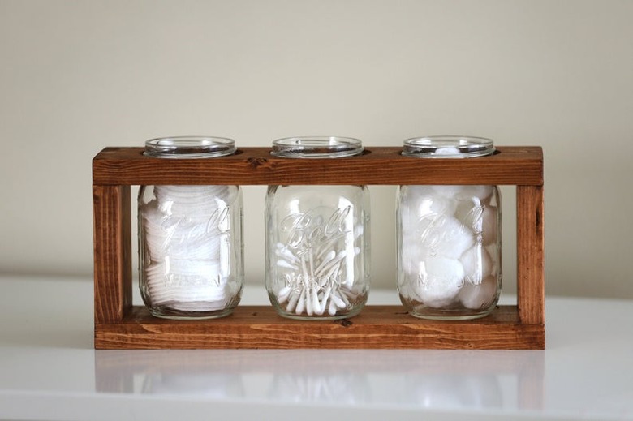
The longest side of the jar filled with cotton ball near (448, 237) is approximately 131 mm.
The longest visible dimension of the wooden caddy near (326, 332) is 322 mm.
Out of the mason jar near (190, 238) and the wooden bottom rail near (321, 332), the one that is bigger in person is the wooden bottom rail.
